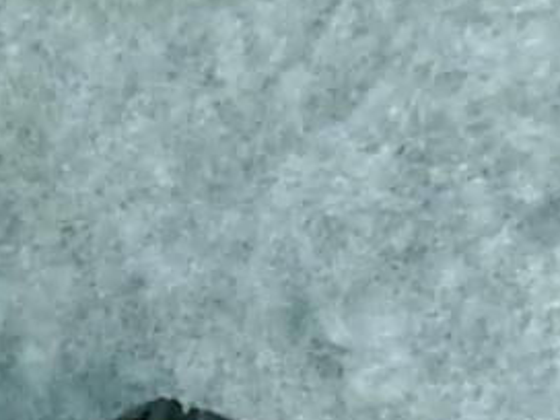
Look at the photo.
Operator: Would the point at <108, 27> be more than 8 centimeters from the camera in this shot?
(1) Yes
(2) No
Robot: 1
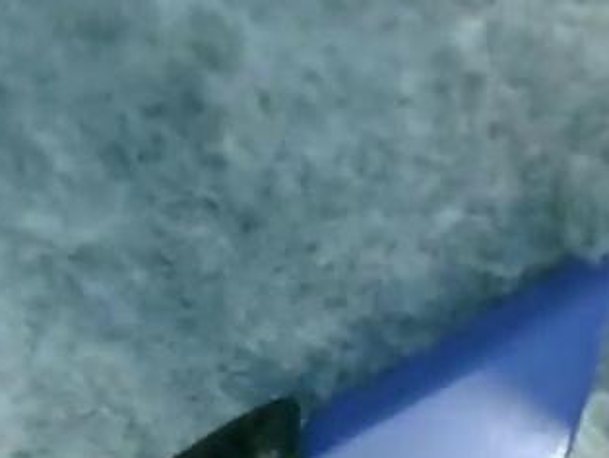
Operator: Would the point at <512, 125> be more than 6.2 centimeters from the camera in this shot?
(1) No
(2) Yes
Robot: 2
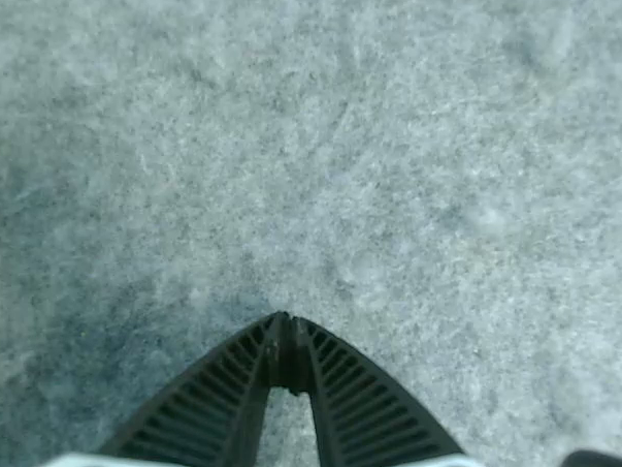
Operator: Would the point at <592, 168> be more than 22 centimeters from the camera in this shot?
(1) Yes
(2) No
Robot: 2
